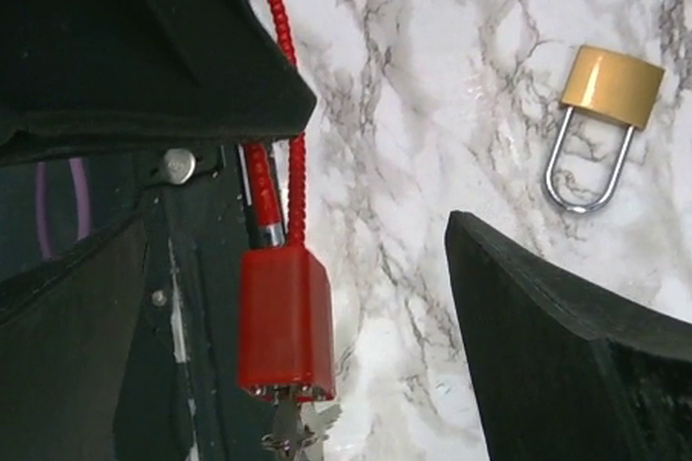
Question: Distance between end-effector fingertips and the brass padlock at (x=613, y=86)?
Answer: Estimated at 13.1 inches.

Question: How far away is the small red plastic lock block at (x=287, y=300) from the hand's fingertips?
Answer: roughly 0.9 inches

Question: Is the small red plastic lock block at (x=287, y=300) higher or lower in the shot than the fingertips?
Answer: In the shot, the small red plastic lock block at (x=287, y=300) appears lower than the fingertips.

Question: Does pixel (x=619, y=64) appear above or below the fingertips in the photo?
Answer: In the photo, pixel (x=619, y=64) is above the fingertips.

